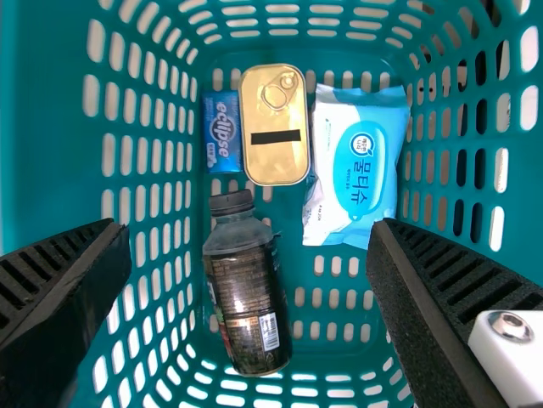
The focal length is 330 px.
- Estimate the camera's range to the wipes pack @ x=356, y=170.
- 280 mm
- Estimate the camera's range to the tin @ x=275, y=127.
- 284 mm
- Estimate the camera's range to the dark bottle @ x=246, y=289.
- 282 mm
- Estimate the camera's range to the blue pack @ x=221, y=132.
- 312 mm
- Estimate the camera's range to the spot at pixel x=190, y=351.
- 329 mm
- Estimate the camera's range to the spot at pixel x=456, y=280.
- 85 mm
